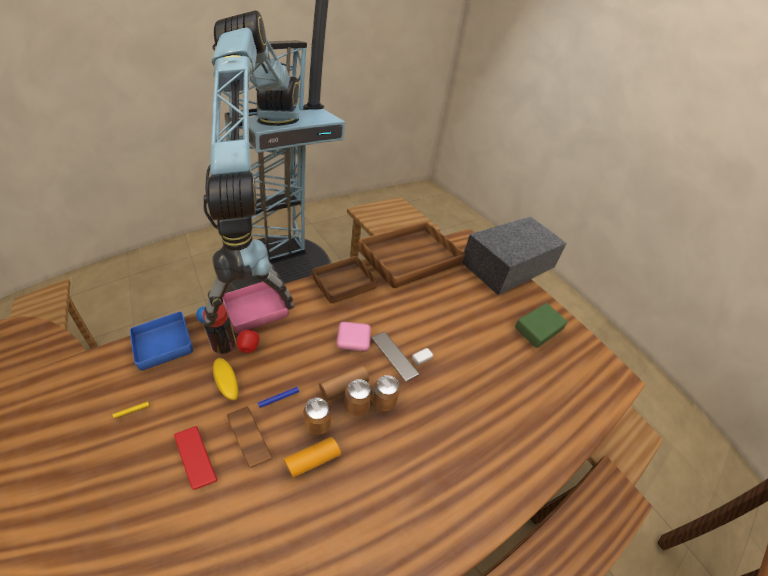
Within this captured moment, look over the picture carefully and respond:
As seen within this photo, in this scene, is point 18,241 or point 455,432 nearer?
point 455,432

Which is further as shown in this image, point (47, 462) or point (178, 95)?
point (178, 95)

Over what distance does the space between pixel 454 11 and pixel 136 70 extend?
236.2 centimetres

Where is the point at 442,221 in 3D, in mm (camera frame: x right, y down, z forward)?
(471, -535, 2901)

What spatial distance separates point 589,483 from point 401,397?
28.79 inches

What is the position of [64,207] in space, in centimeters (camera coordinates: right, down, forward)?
(-203.8, -51.4, 168.2)

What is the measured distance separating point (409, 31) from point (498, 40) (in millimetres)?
681

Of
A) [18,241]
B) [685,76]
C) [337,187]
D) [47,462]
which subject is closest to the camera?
[47,462]

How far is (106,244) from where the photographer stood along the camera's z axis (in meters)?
2.027

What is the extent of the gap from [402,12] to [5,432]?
308.9 centimetres

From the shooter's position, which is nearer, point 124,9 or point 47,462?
point 47,462

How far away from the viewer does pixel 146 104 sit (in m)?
1.671

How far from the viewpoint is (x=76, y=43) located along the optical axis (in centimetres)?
116.8

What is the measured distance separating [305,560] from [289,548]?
3.8cm

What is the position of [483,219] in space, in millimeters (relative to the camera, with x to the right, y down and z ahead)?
(850, -585, 3029)

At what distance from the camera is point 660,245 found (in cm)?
181.2

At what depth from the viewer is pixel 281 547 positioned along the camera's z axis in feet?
1.804

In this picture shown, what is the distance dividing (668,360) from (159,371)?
2.731 m

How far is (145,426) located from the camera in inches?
26.41

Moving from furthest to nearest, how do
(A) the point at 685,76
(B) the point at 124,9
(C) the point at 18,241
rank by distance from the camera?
(C) the point at 18,241 → (A) the point at 685,76 → (B) the point at 124,9

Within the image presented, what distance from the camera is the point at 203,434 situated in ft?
2.272

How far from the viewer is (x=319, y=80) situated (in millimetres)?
1327

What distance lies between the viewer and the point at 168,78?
5.426ft
